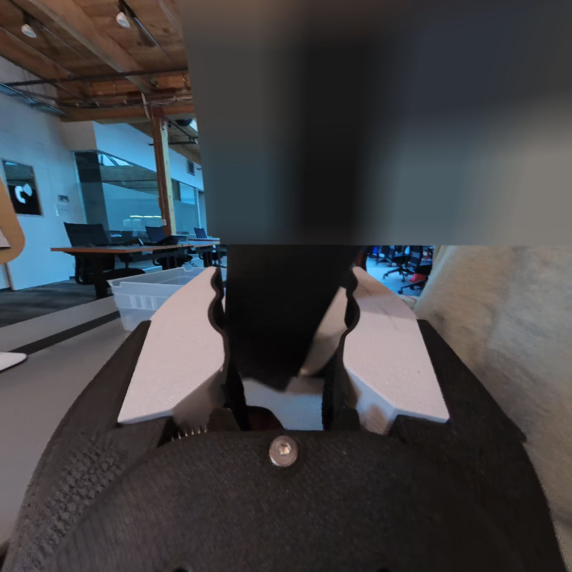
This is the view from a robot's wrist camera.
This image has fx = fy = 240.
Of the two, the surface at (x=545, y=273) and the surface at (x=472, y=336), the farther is the surface at (x=472, y=336).
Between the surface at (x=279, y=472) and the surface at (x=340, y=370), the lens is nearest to the surface at (x=279, y=472).
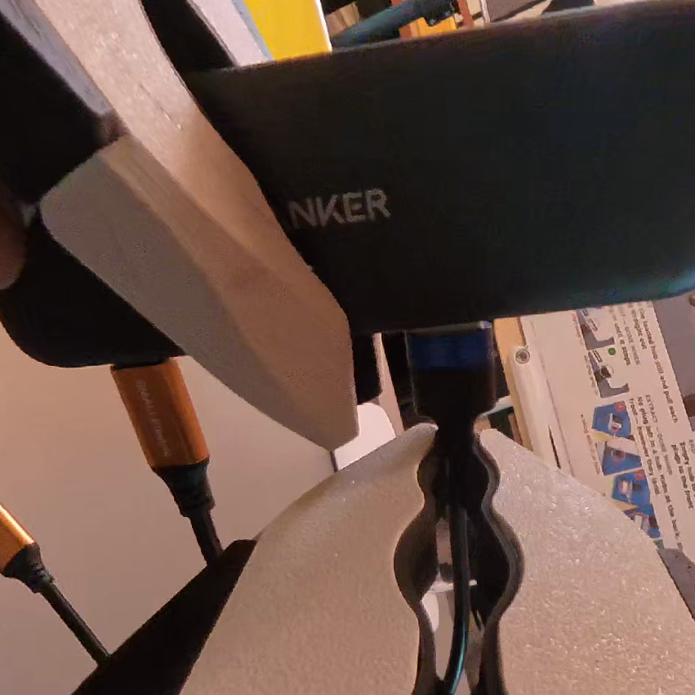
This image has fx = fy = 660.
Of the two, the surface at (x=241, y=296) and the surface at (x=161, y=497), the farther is the surface at (x=161, y=497).
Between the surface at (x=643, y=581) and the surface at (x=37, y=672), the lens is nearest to the surface at (x=643, y=581).
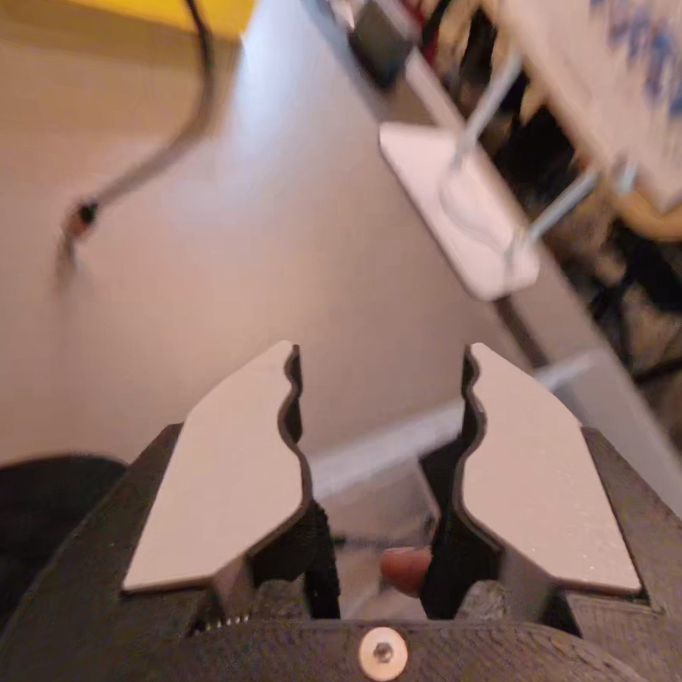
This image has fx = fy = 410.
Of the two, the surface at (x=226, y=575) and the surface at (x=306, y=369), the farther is the surface at (x=306, y=369).
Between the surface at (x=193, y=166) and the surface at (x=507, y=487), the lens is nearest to the surface at (x=507, y=487).
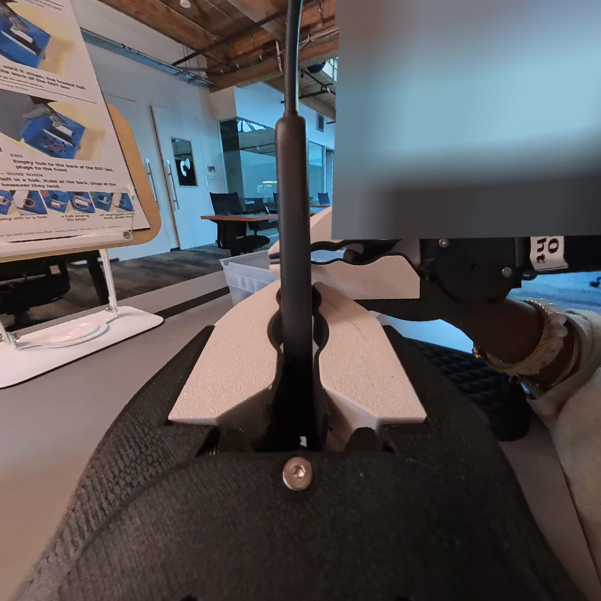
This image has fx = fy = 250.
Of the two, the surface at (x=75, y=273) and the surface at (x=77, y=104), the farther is the surface at (x=75, y=273).
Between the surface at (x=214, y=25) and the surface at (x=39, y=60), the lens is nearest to the surface at (x=39, y=60).
